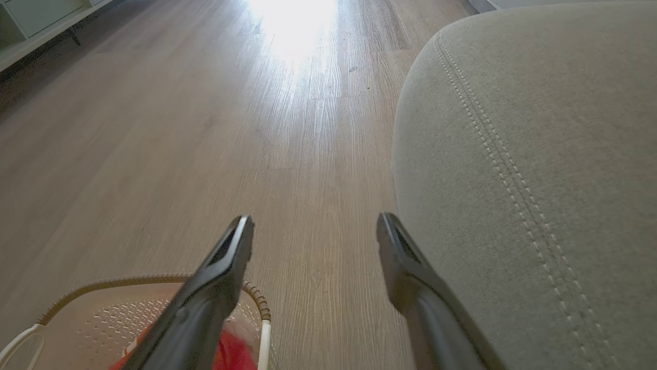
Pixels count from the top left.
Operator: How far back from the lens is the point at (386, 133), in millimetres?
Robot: 774
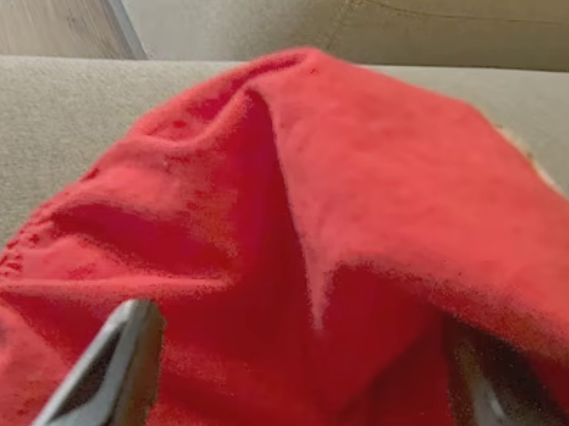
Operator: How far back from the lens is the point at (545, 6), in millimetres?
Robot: 592
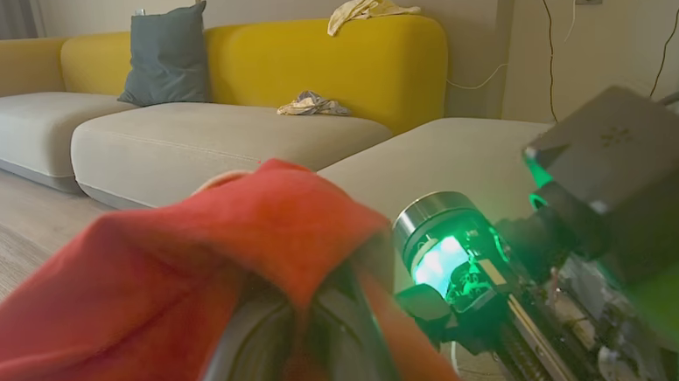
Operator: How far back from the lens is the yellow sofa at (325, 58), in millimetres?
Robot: 1493
